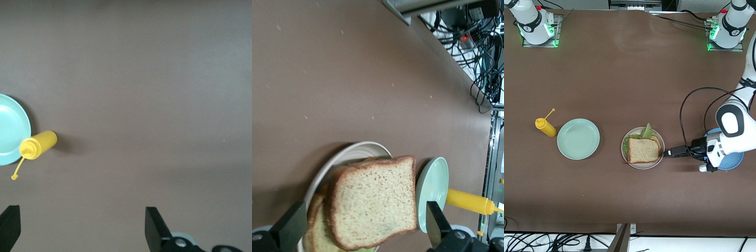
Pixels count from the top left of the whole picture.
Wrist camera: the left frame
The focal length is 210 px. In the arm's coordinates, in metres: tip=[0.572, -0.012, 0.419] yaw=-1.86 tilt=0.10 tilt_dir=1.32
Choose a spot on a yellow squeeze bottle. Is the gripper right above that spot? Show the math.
Yellow squeeze bottle: at (37, 145)
Where the gripper would land: (108, 136)
Offset right in the picture: about -0.144 m
Offset up in the picture: about 0.002 m
Picture right, in the arm's axes = (cos(yaw), sin(yaw)) = (cos(-1.86), sin(-1.86)) = (-0.285, -0.958)
Picture up, in the arm's axes = (-sin(yaw), cos(yaw)) = (0.958, -0.285)
Move = offset right * picture right + offset up * picture up = -0.144 * (-0.285, -0.958) + 0.002 * (0.958, -0.285) = (0.043, 0.137) m
New position = tip + move = (0.572, -0.012) + (0.043, 0.137) = (0.615, 0.125) m
Length of the move = sqrt(0.043^2 + 0.137^2) = 0.144 m
Lined up (within 0.02 m)? 0.144 >= 0.02, so no
